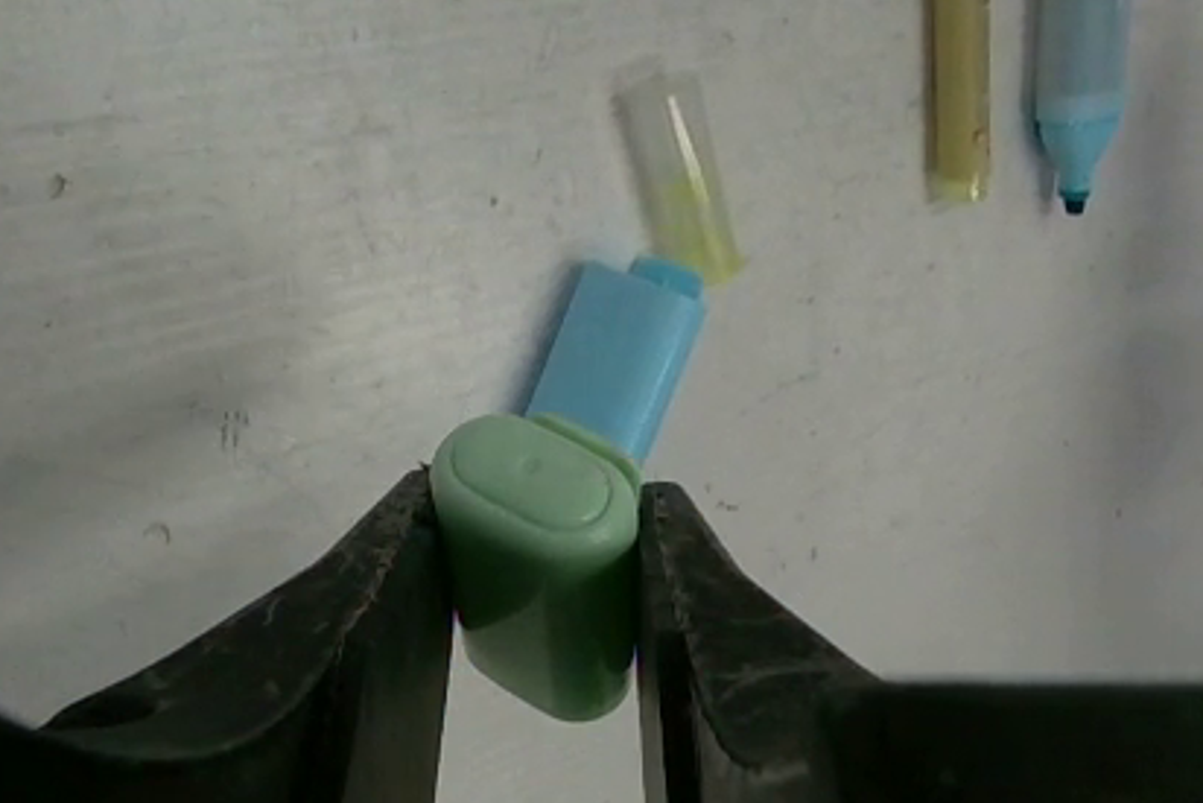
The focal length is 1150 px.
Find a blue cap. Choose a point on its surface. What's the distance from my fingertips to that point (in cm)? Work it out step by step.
Where the fingertips would meet: pixel (547, 505), depth ≈ 14.9 cm
Blue cap: pixel (632, 322), depth ≈ 20.0 cm
Forward = object depth − fingertip depth = 20.0 − 14.9 = 5.1 cm
Right of the fingertips ≈ 1.3 cm
Down from the fingertips ≈ -2.6 cm
Distance = √(forward² + right² + down²) = √(5.1² + 1.3² + (-2.6)²) = 5.9 cm
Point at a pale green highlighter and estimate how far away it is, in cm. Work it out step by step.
Location: (535, 494)
Opposite edges: (437, 455), (637, 495)
Apparent size = √((637 − 437)² + (495 − 455)²) = 204 px
Physical size ≈ 2.4 cm
Distance from the camera = focal length × physical size / apparent size = 1150 × 2.4 / 204 = 13.5 cm
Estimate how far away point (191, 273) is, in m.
0.17
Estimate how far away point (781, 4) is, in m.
0.22
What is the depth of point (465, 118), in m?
0.19
